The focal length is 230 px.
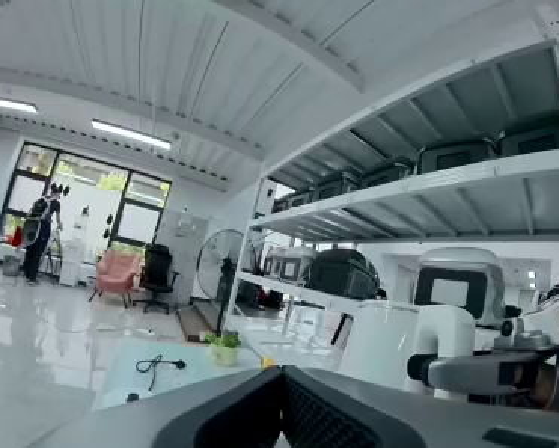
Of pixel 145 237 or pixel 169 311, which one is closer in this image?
pixel 169 311

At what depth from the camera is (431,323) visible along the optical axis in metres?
0.20

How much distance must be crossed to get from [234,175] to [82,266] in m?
3.59

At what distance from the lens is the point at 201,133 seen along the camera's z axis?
122.97 inches

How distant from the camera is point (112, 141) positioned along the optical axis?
3.96 meters

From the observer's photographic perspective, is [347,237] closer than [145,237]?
Yes

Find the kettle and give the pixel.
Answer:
(375,340)

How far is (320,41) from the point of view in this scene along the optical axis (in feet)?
5.40

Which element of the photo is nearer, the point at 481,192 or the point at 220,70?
the point at 481,192

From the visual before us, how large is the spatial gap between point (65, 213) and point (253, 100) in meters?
4.30

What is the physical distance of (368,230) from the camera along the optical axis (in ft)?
4.38

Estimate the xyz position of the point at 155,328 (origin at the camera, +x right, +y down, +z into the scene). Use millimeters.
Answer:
(-1685, 1379, 2666)

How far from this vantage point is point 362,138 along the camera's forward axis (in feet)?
4.01

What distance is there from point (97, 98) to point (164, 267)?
2.90 m

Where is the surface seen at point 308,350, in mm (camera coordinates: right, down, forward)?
(183, 793, 1295)

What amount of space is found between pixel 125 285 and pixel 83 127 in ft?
10.29

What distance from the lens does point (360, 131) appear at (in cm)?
117.7

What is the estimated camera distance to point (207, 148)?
12.805 feet
